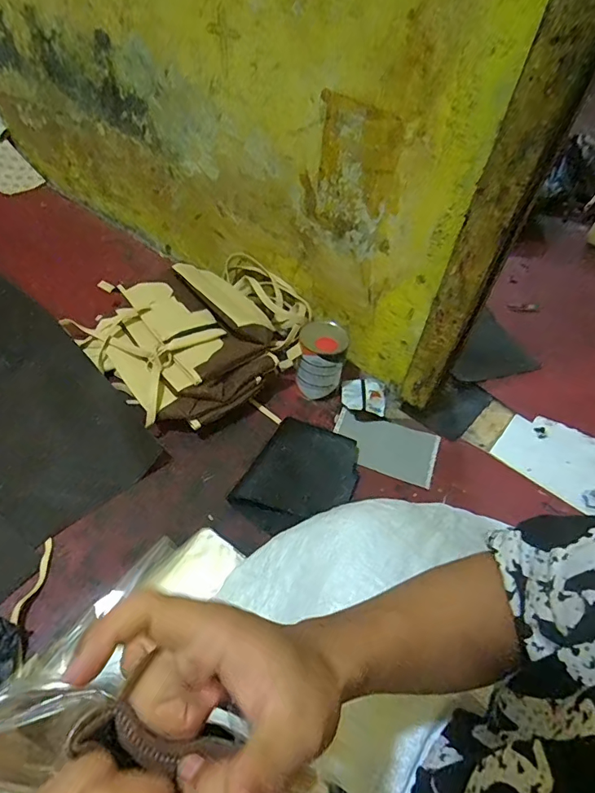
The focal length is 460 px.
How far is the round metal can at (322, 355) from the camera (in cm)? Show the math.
Edge pixels: (324, 320), (317, 400)
Real size: about 16.3 cm
Size in pixels = sqrt((324 - 317)^2 + (400 - 320)^2) = 80 px
Distance = focal length * real size / size in pixels = 460 * 16.3 / 80 = 93.7 cm
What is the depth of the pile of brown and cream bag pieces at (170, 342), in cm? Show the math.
Edge pixels: (145, 426), (304, 298)
Real size: about 42.4 cm
Size in pixels = sqrt((304 - 145)^2 + (426 - 298)^2) = 204 px
Distance = focal length * real size / size in pixels = 460 * 42.4 / 204 = 95.6 cm
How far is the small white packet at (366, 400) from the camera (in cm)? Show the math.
Edge pixels: (340, 398), (385, 398)
Real size: about 9.2 cm
Size in pixels = 385 - 340 = 45 px
Distance = focal length * real size / size in pixels = 460 * 9.2 / 45 = 94.0 cm
